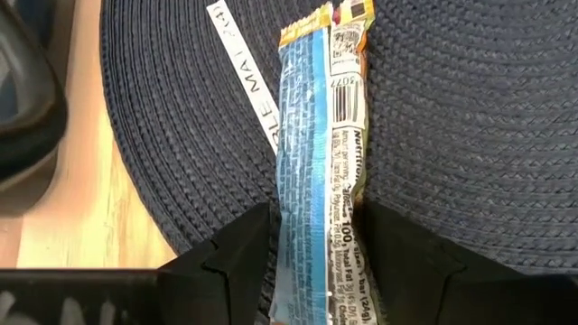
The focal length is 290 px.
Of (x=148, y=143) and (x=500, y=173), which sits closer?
(x=500, y=173)

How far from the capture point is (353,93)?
0.360 ft

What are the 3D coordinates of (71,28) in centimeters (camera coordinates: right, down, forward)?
(-11.0, -6.9, 14.6)

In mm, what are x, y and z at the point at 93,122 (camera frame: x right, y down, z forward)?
(-95, -21, 139)

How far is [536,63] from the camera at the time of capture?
0.376 ft

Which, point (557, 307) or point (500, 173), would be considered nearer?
point (557, 307)

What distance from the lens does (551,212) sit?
4.12 inches

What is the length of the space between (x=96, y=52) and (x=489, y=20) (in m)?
0.183

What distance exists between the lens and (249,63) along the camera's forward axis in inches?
5.20

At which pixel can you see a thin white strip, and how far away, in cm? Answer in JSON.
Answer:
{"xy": [249, 77], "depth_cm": 13.1}

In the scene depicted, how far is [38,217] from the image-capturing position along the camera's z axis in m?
0.133

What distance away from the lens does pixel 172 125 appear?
0.132 m

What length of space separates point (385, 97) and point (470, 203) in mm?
53

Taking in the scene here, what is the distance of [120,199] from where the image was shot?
131mm

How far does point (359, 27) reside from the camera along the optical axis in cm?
11.4

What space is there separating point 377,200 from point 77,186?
135mm

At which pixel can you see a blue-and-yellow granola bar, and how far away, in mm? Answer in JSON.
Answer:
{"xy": [316, 154], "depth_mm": 108}

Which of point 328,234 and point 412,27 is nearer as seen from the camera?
point 328,234

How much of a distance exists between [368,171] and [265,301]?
65 millimetres
